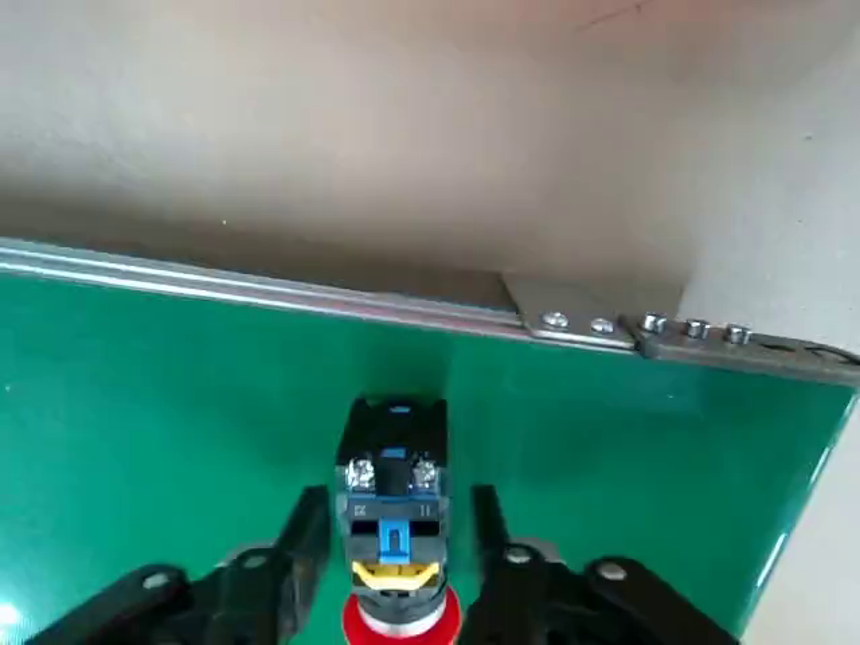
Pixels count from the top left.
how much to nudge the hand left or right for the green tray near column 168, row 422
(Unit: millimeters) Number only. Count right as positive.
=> -76
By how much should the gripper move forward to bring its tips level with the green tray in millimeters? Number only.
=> 14
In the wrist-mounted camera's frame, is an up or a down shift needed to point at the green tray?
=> up
